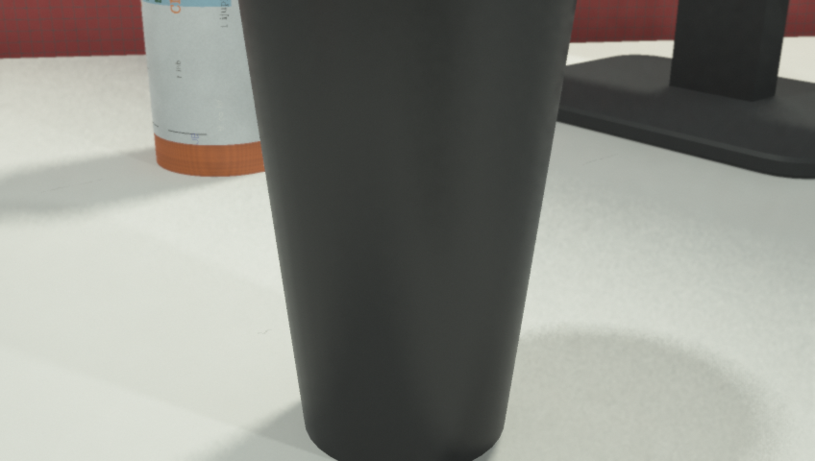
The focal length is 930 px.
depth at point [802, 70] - 0.658 meters
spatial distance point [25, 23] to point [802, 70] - 0.577 meters
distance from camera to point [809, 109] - 0.510 meters
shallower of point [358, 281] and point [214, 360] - Point [358, 281]
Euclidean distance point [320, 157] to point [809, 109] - 0.406 meters
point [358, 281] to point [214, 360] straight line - 0.088 meters
